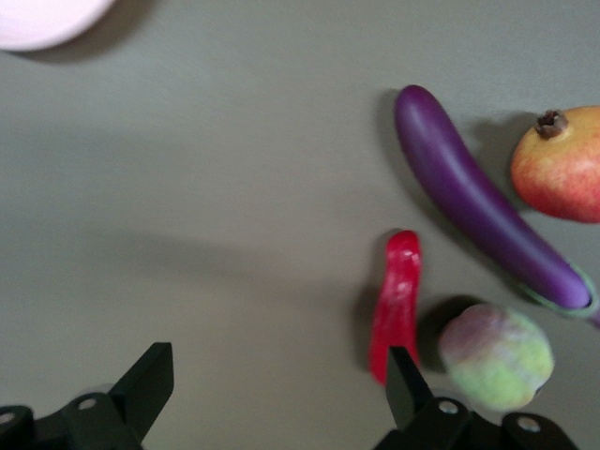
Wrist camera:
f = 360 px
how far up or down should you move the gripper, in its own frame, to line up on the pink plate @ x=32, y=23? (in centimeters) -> 19.7 centimetres up
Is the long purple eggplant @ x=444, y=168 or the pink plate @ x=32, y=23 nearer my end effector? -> the long purple eggplant
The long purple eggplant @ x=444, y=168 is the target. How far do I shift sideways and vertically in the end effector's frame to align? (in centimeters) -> 10.9 centimetres to the right, 9.6 centimetres up
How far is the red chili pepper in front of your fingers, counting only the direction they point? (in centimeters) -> 12.2 centimetres
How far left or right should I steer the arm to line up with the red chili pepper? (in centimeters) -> 8.3 centimetres to the right
